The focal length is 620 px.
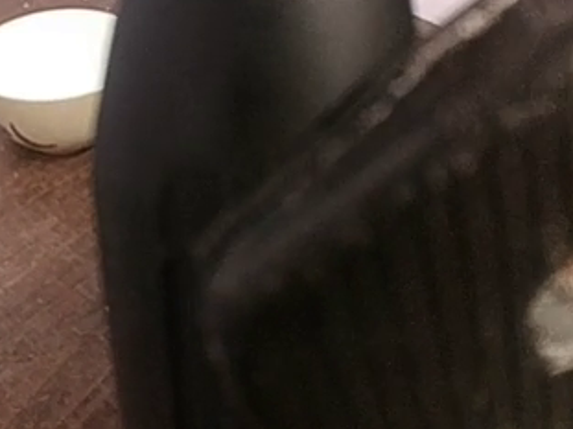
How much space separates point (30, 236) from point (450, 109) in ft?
1.11

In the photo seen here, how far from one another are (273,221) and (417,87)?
0.043ft

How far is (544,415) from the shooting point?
0.149 feet

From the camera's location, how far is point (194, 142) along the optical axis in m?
0.04

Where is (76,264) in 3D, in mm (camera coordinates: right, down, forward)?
(-116, 28, 328)

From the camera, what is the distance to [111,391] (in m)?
0.28

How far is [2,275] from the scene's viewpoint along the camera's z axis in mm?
315

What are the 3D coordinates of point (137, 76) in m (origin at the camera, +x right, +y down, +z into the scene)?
(-0.010, -0.010, 0.042)

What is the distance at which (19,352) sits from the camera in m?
0.28

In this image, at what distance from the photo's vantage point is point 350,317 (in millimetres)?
43

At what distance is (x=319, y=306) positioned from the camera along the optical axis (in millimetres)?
43

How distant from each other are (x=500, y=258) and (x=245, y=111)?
0.02 meters

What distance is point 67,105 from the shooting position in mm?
334

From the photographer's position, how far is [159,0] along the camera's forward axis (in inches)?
1.58

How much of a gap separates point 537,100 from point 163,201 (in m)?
0.03

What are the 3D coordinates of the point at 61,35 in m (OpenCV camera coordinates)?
(-0.158, -0.126, 0.406)

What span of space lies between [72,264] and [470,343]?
314 mm

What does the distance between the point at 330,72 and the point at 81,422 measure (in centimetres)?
26.3
